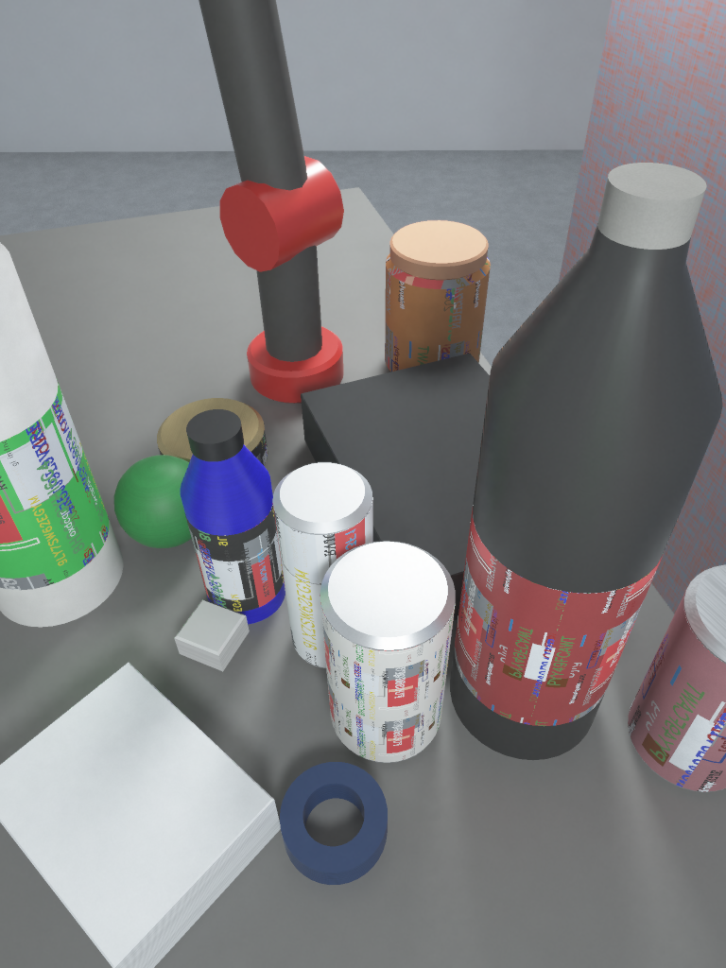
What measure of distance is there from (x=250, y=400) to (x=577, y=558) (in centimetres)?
42.6

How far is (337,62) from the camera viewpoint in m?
3.21

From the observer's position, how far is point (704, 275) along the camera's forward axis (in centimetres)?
88.7

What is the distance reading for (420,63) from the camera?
3207 millimetres

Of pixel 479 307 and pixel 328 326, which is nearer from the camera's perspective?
pixel 479 307

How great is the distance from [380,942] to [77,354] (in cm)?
58.3

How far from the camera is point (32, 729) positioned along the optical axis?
0.43m

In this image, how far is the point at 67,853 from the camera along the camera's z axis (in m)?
0.35

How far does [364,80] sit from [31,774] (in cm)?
348.6

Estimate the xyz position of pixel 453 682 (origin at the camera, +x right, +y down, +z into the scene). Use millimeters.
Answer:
(54, 117, 434)

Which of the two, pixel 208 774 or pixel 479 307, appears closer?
pixel 208 774

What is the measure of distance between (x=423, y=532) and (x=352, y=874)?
0.20 meters

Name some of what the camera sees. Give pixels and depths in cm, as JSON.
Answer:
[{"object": "can", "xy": [316, 540], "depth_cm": 37.3}, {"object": "jar", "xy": [435, 293], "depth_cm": 59.8}]

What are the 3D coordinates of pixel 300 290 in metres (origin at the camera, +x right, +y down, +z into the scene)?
(-0.051, -0.158, 0.598)

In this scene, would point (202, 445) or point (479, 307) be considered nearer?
point (202, 445)

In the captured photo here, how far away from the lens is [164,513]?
49.2 cm

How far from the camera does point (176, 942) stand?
35.3 cm

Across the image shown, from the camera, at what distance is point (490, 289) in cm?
252.0
